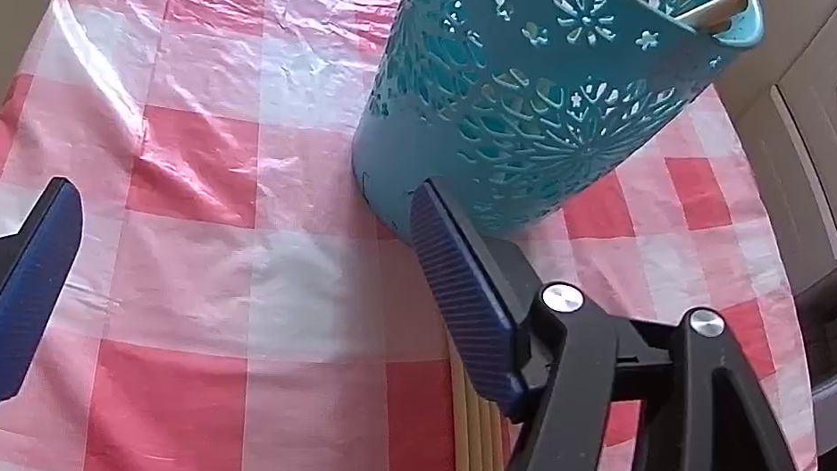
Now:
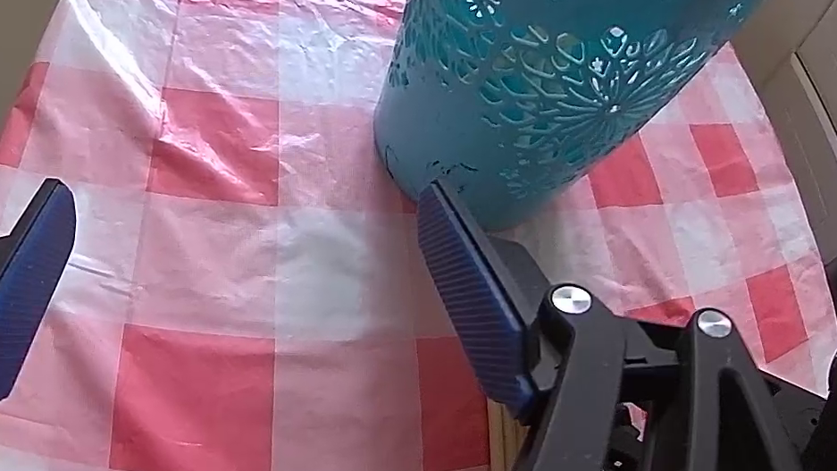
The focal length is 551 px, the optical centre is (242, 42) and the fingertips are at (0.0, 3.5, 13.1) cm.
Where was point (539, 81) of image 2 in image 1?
[517, 122]
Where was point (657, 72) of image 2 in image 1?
[633, 118]
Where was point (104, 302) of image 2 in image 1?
[81, 316]
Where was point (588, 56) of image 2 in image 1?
[566, 101]
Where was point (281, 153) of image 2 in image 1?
[259, 175]
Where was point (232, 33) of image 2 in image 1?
[216, 53]
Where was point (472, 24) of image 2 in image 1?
[454, 63]
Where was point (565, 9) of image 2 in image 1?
[547, 56]
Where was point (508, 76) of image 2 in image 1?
[487, 115]
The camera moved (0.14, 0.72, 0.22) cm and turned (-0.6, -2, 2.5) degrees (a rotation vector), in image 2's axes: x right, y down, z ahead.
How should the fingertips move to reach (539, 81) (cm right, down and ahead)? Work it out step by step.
Same point in image 1: (517, 122)
Lens distortion: too large to triangulate
Depth ≈ 14.7 cm
Right of the camera ≈ 8.8 cm
Down from the camera ≈ 1.2 cm
From the fingertips = (right, down, depth) − fingertips = (8.8, 1.2, 14.7) − (0.0, 3.5, 13.1) = (8.8, -2.3, 1.6) cm
Between the fingers? no
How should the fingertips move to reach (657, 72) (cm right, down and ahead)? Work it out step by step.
Same point in image 1: (633, 118)
Lens distortion: too large to triangulate
Depth ≈ 12.6 cm
Right of the camera ≈ 12.0 cm
Down from the camera ≈ 0.9 cm
From the fingertips = (right, down, depth) − fingertips = (12.0, 0.9, 12.6) − (0.0, 3.5, 13.1) = (12.0, -2.6, -0.5) cm
Between the fingers? no
